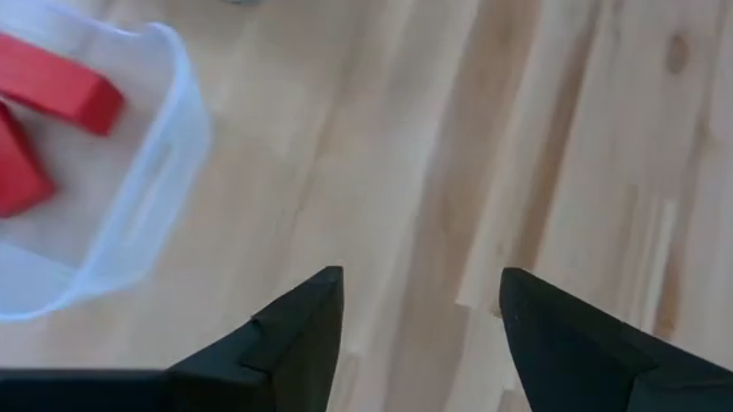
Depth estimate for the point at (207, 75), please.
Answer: around 27.9 cm
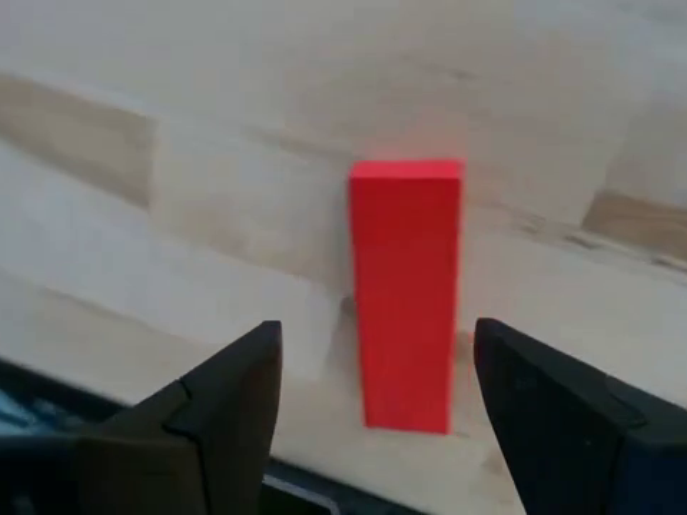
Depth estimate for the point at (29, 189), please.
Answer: around 16.5 cm
